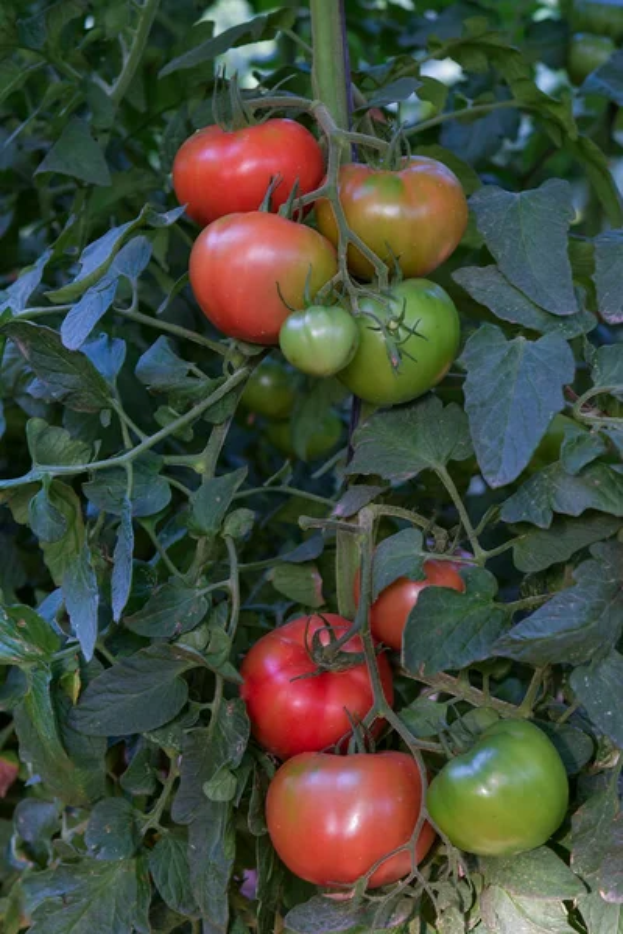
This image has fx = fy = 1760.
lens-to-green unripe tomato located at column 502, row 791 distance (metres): 0.859
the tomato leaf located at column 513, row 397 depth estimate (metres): 0.874
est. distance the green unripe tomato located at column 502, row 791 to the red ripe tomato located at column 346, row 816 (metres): 0.085
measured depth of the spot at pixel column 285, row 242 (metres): 0.913
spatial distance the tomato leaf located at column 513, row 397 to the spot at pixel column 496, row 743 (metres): 0.172
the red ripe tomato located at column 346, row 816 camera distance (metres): 0.894
